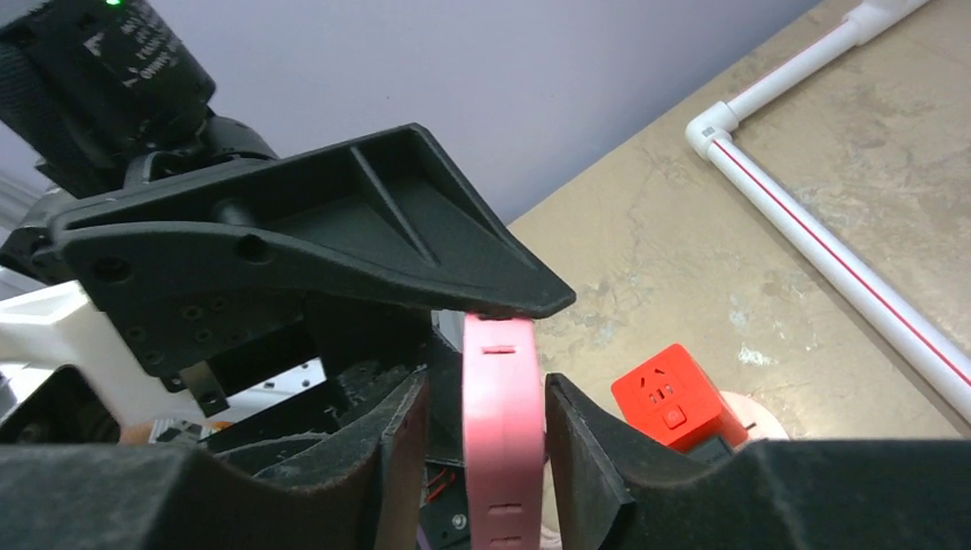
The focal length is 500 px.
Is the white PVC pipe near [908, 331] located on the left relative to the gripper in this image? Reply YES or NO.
NO

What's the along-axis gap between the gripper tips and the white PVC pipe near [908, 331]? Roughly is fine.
0.11 m

